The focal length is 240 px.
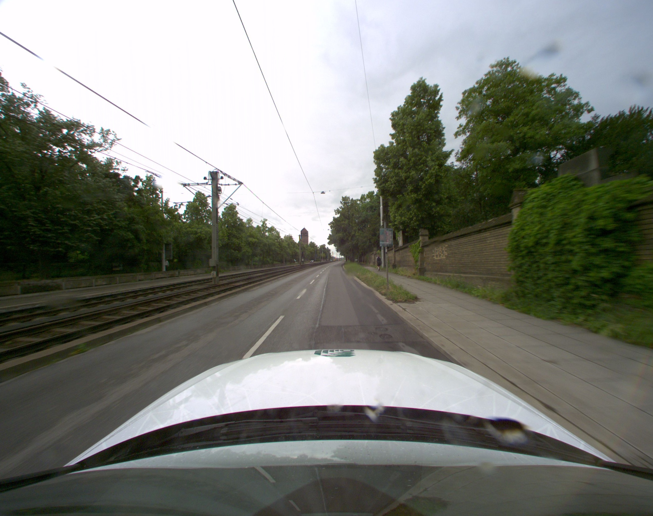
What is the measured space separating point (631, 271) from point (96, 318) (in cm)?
1247

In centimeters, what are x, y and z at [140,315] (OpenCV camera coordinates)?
(-550, 167, 706)

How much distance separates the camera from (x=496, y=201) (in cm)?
3031

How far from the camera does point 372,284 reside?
12865 millimetres

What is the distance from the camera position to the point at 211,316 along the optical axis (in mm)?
7146

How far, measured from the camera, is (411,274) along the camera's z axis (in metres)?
16.8

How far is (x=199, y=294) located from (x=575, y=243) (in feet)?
46.2

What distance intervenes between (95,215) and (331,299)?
2222 cm

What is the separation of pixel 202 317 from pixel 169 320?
0.80 meters

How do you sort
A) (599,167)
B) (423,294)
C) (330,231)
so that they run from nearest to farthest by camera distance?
1. (599,167)
2. (423,294)
3. (330,231)

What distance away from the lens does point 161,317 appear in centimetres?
654

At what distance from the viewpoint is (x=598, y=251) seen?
14.7ft

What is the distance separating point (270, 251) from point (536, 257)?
6581cm

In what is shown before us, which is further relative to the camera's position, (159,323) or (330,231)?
(330,231)

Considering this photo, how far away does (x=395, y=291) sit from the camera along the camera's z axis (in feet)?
32.5

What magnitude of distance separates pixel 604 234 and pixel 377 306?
17.6 ft

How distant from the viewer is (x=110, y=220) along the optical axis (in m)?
21.1

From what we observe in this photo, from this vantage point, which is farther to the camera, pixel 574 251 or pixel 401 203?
pixel 401 203

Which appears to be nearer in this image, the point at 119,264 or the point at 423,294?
the point at 423,294

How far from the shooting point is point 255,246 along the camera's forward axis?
5975 centimetres

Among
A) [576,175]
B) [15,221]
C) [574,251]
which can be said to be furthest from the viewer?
[15,221]

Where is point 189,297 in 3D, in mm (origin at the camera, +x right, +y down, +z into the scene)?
(-6620, 1897, 11387)

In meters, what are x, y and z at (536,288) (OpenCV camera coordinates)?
(4.77, 0.74, 5.68)
